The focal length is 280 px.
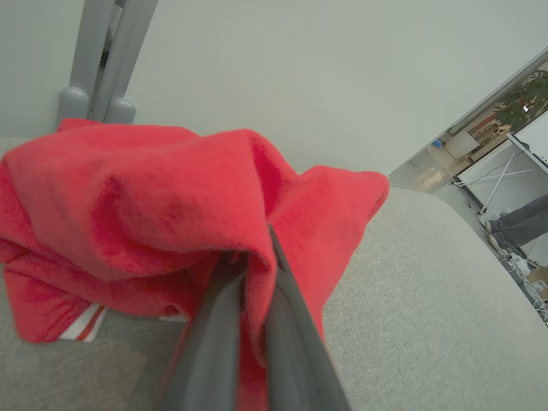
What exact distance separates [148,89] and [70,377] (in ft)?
1.42

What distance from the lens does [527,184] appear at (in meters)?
2.71

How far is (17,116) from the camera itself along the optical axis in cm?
36.8

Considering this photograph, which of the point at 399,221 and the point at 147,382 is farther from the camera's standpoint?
the point at 399,221

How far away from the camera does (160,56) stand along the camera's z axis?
40.1 centimetres

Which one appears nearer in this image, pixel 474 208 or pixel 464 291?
pixel 464 291

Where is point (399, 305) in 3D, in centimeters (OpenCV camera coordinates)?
(12.6, 10.2, 29.8)

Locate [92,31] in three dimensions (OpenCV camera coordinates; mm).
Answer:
(-239, -231, 337)

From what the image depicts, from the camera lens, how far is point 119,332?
133mm

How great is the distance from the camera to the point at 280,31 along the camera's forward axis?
0.45 meters

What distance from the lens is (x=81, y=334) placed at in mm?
122

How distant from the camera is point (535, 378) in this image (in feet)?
1.28

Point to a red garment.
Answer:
[133,210]

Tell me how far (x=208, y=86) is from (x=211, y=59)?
49 millimetres

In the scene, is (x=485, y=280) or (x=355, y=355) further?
(x=485, y=280)

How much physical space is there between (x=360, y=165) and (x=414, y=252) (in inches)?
21.21

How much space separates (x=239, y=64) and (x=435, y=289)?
17.47 inches

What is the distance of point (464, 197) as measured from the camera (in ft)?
10.21

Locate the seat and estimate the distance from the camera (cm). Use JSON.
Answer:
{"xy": [419, 285], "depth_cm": 35.3}
